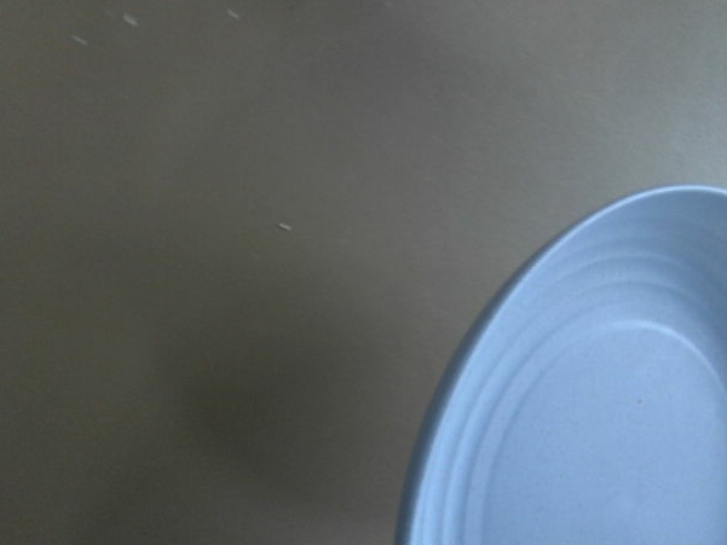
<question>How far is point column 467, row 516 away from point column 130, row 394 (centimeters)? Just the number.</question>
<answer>12.6</answer>
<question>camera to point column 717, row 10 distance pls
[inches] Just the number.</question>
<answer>11.9</answer>
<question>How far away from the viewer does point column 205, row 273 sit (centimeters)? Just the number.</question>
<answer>21.1</answer>
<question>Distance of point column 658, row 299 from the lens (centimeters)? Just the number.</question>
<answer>19.7</answer>
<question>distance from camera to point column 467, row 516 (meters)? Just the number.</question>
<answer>0.167</answer>
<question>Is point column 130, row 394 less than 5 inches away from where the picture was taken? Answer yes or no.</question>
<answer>No</answer>
